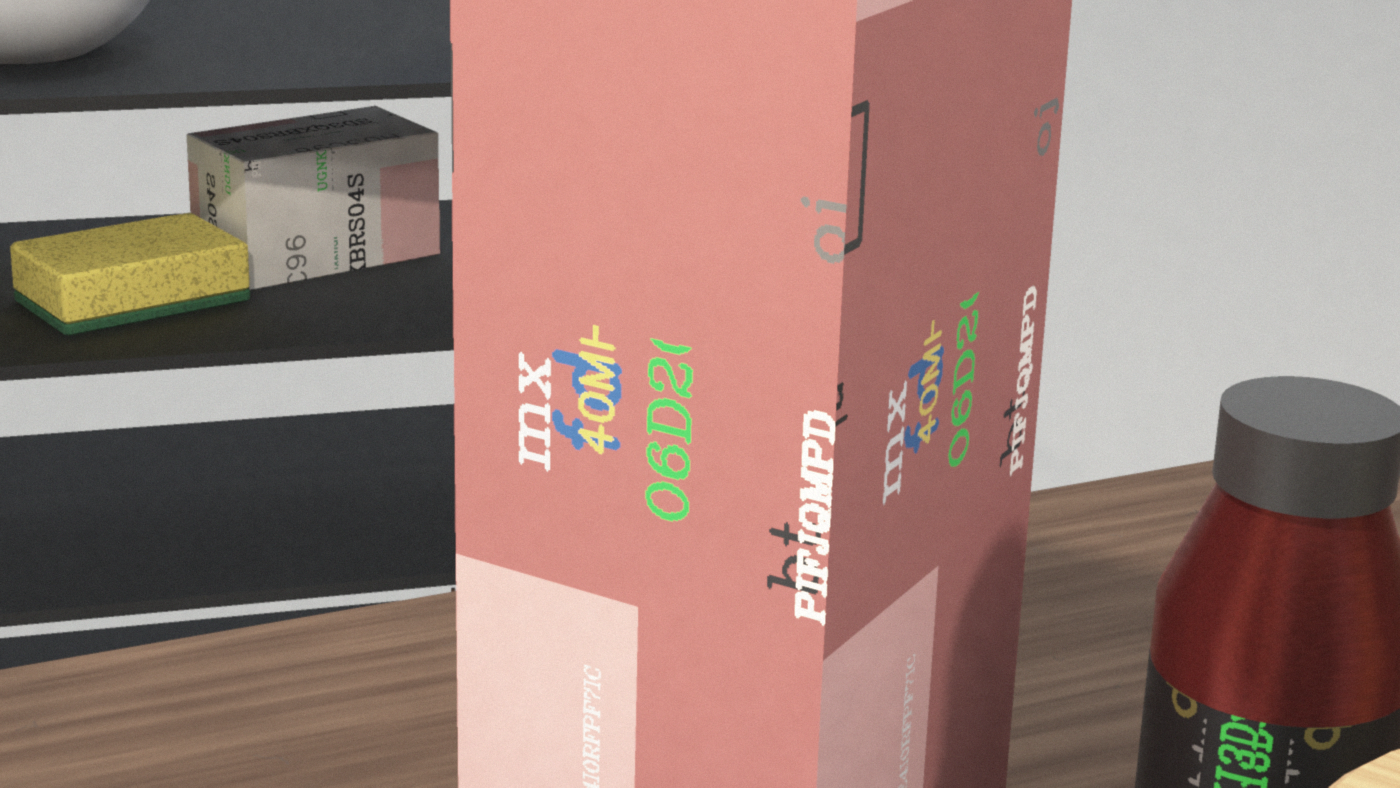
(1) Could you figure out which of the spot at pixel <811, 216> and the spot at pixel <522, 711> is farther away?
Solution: spot at pixel <522, 711>
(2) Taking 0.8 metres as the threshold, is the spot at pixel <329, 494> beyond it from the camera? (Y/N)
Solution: Y.
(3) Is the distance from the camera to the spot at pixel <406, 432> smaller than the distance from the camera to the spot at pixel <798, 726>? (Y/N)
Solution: N.
